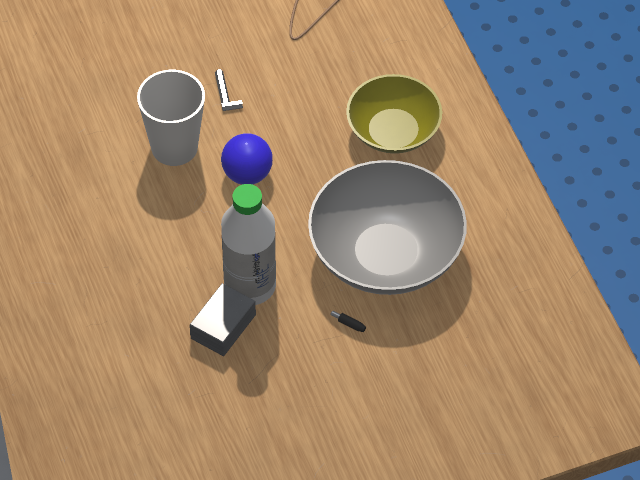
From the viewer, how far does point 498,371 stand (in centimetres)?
274.8

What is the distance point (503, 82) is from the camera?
13.465 ft

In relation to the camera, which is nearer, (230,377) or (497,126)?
(230,377)

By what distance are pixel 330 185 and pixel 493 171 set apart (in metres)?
0.195

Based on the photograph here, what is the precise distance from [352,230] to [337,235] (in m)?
0.020

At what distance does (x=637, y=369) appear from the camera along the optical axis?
275.0 cm

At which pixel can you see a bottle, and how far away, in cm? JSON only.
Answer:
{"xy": [249, 245], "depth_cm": 270.1}

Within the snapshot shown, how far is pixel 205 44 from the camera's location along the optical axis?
2998mm

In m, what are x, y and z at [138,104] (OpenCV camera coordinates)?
(-0.197, -0.147, 2.832)

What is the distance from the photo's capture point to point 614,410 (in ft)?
8.928

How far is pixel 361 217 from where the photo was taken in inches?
112.28

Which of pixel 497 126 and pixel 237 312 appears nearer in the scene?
pixel 237 312

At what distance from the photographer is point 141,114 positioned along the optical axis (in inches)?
111.92

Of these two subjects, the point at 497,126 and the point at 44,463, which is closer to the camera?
the point at 44,463

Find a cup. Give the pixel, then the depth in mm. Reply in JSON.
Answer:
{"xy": [172, 115], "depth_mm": 2907}

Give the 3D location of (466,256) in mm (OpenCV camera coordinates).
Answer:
(159, 18, 2831)

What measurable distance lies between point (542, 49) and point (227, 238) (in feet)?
5.029

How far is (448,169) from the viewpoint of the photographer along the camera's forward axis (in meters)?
2.898

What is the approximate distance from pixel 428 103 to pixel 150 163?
1.041 ft
